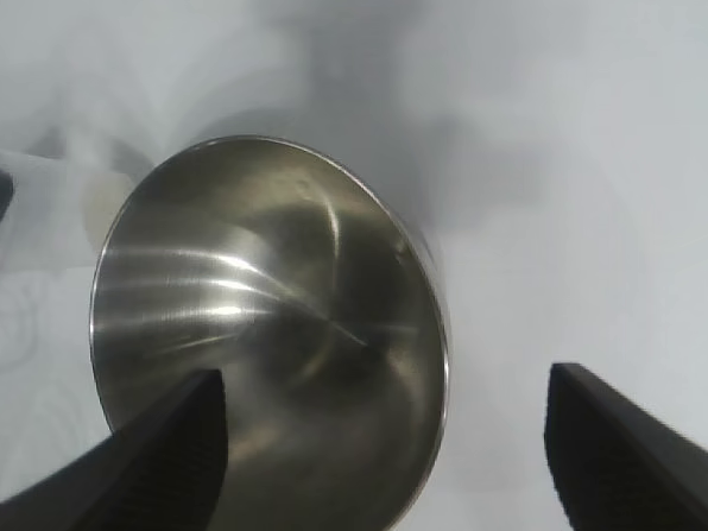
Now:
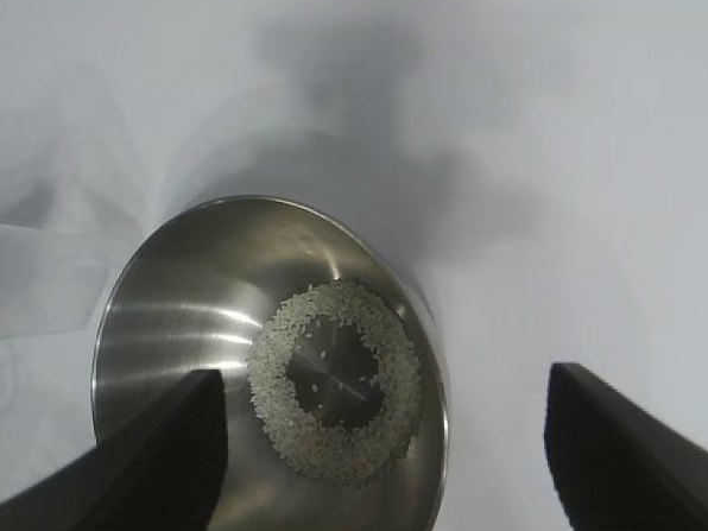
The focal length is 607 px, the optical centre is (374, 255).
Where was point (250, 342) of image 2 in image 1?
[249, 288]
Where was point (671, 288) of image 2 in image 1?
[677, 231]
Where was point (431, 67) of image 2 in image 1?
[434, 0]
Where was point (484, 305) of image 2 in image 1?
[485, 250]
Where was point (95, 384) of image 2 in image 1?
[93, 329]
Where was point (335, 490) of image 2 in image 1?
[336, 431]
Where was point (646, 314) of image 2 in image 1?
[651, 258]
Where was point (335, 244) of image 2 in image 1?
[334, 188]
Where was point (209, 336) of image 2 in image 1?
[208, 282]
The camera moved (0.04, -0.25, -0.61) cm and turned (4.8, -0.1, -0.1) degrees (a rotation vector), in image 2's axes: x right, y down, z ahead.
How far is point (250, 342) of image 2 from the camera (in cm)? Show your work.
Same point in image 1: (249, 288)
Lens distortion: small
Without the rotation = (249, 288) rotated by (-4.8, 0.1, 0.1) degrees = (249, 339)
Shift in y = 339 - 342 = -3 px, too small to triangulate
Depth by eye ~ 38.1 cm
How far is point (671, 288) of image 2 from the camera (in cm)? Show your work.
Same point in image 1: (677, 231)
Lens distortion: small
Without the rotation = (677, 231) rotated by (-4.8, 0.1, 0.1) degrees = (678, 282)
Shift in x = 678 - 671 = 7 px, too small to triangulate
Depth by eye ~ 31.2 cm
